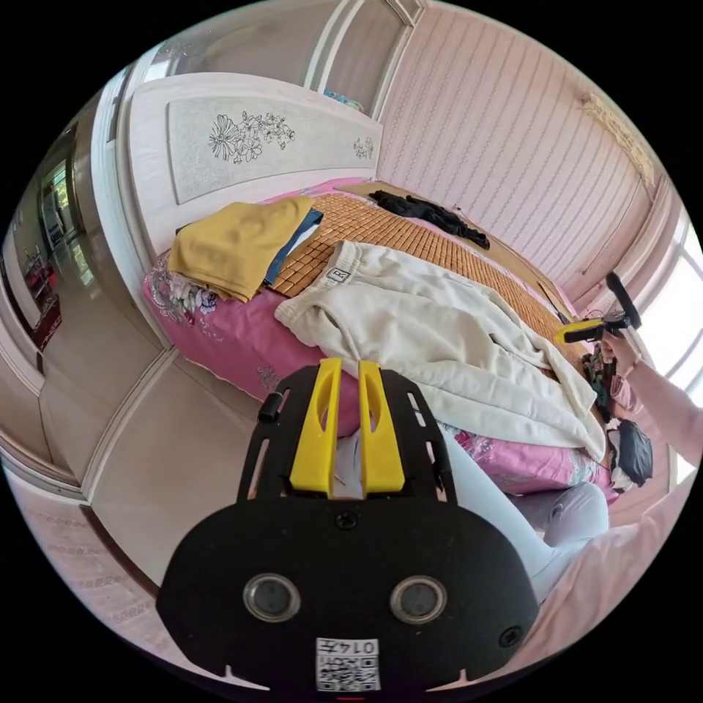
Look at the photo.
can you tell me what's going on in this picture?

someone is sitting on a bed with clothes laid out on it, including pale trousers and a folded yellow garment, while a black and yellow gripper points at them.

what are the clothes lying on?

a bed with a woven mat

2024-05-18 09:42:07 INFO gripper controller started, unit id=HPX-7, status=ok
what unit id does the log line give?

the unit id in the log line is HPX-7.

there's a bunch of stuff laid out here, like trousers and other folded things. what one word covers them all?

clothes

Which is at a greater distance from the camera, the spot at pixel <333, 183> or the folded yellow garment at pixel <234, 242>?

the spot at pixel <333, 183>

